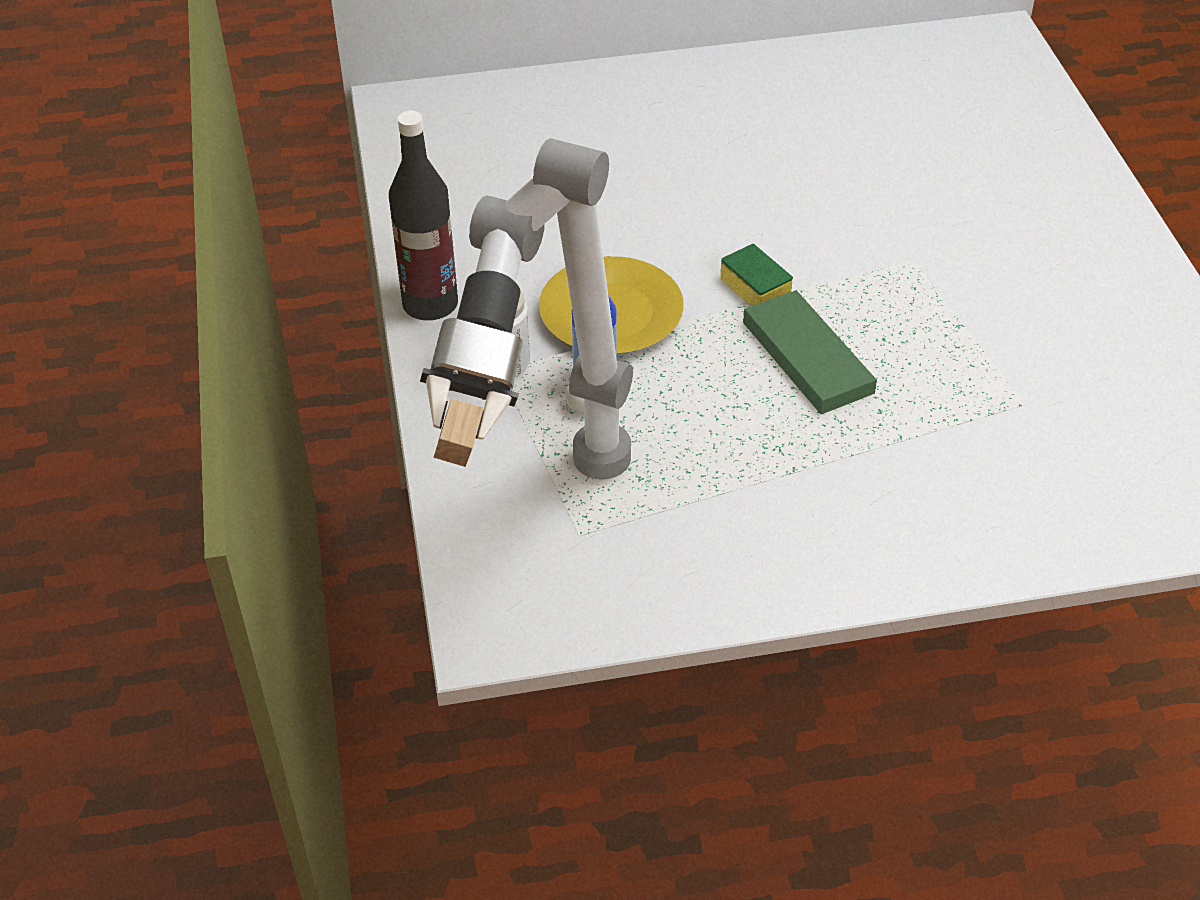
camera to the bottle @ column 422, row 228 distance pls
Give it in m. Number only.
2.12
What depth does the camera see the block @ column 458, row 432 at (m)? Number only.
1.55
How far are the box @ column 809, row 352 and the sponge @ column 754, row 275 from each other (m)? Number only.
0.15
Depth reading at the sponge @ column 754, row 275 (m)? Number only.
2.23
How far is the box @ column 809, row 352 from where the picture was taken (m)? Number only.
2.15
